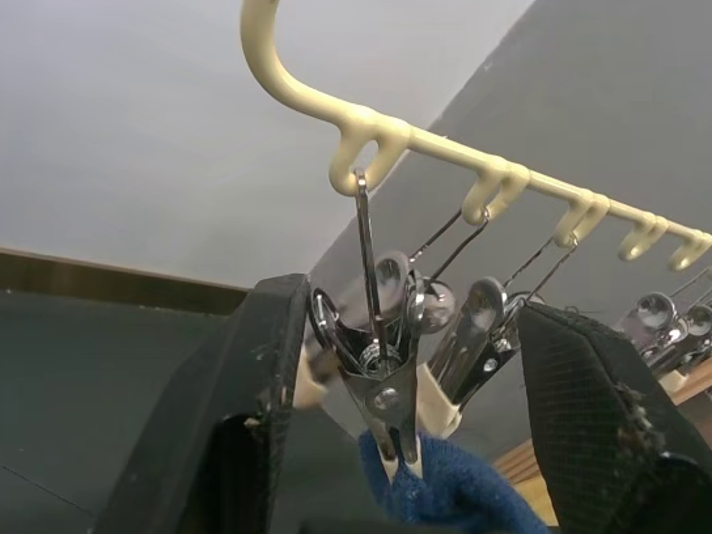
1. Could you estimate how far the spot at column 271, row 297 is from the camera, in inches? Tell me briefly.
The spot at column 271, row 297 is at a depth of 3.3 inches.
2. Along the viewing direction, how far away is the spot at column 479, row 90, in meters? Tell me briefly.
The camera sees the spot at column 479, row 90 at a depth of 0.956 meters.
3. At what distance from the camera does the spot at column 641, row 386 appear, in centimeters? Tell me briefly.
The spot at column 641, row 386 appears at a camera distance of 6.9 centimeters.
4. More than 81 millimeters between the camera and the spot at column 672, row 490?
No
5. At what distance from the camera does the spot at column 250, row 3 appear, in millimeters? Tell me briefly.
The camera sees the spot at column 250, row 3 at a depth of 112 millimeters.
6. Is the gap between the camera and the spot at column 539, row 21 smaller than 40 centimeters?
No
